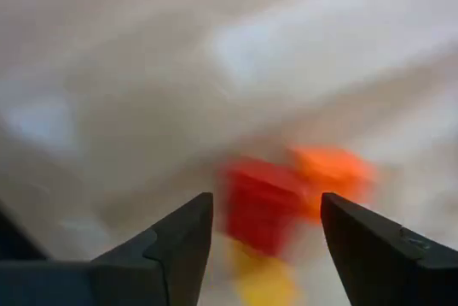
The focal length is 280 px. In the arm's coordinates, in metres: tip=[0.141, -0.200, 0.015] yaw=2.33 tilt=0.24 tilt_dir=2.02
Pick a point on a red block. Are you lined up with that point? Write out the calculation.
Red block: at (258, 208)
Where the gripper would land: (250, 170)
Error right in the image ~ 0.004 m
Error up in the image ~ -0.022 m
Image right, in the arm's axes = (cos(yaw), sin(yaw)) = (cos(2.33), sin(2.33)) = (-0.688, 0.725)
Image up, in the arm's axes = (-sin(yaw), cos(yaw)) = (-0.725, -0.688)
Move = error right * image right + error up * image up = 0.004 * (-0.688, 0.725) + (-0.022) * (-0.725, -0.688) = (0.013, 0.018) m
Goal = tip + move = (0.141, -0.200) + (0.013, 0.018) = (0.154, -0.182) m
Distance to move = sqrt(0.013**2 + 0.018**2) = 0.022 m
Lined up (within 0.02 m)? 0.022 >= 0.02, so no
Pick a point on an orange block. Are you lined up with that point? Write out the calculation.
Orange block: at (335, 173)
Where the gripper would land: (250, 170)
Error right in the image ~ 0.047 m
Error up in the image ~ -0.007 m
Image right, in the arm's axes = (cos(yaw), sin(yaw)) = (cos(2.33), sin(2.33)) = (-0.688, 0.725)
Image up, in the arm's axes = (-sin(yaw), cos(yaw)) = (-0.725, -0.688)
Move = error right * image right + error up * image up = 0.047 * (-0.688, 0.725) + (-0.007) * (-0.725, -0.688) = (-0.027, 0.039) m
Goal = tip + move = (0.141, -0.200) + (-0.027, 0.039) = (0.114, -0.161) m
Distance to move = sqrt((-0.027)**2 + 0.039**2) = 0.047 m
Lined up (within 0.02 m)? 0.047 >= 0.02, so no
